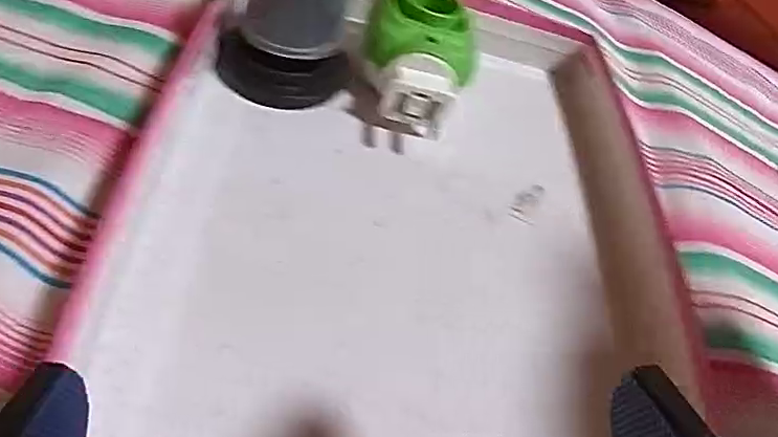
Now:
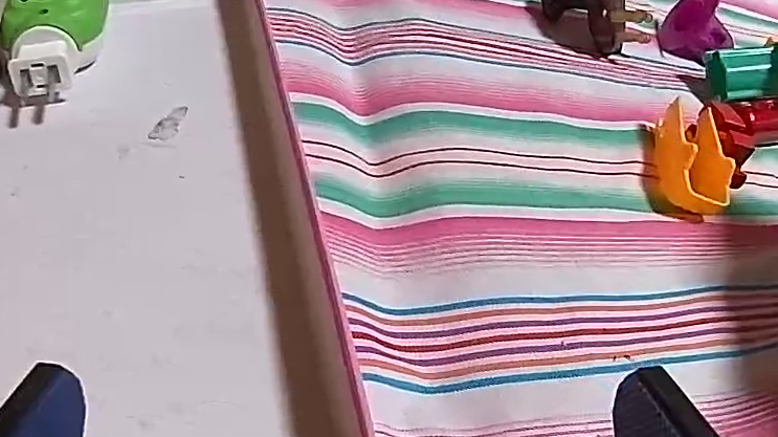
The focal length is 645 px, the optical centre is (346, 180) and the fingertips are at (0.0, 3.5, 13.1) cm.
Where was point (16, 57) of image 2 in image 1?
[394, 76]
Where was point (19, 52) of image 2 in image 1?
[400, 73]
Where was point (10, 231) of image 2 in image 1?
[375, 264]
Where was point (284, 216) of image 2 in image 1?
[635, 330]
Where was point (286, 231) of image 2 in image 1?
[639, 345]
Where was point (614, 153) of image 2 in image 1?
out of view
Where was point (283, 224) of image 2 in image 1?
[632, 338]
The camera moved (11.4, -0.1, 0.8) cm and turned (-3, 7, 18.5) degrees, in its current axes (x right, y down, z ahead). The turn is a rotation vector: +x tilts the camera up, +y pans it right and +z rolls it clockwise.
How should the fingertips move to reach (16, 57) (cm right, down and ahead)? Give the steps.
In image 1: (394, 76)
Lens distortion: too large to triangulate
Depth ≈ 24.7 cm
Right of the camera ≈ -14.2 cm
Down from the camera ≈ -5.3 cm
From the fingertips = (right, down, depth) - fingertips = (-14.2, -5.3, 24.7) - (0.0, 3.5, 13.1) = (-14.2, -8.8, 11.6) cm
Between the fingers? no
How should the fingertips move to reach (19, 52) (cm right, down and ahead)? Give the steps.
In image 1: (400, 73)
Lens distortion: too large to triangulate
Depth ≈ 24.6 cm
Right of the camera ≈ -14.0 cm
Down from the camera ≈ -5.4 cm
From the fingertips = (right, down, depth) - fingertips = (-14.0, -5.4, 24.6) - (0.0, 3.5, 13.1) = (-14.0, -8.9, 11.5) cm
Between the fingers? no
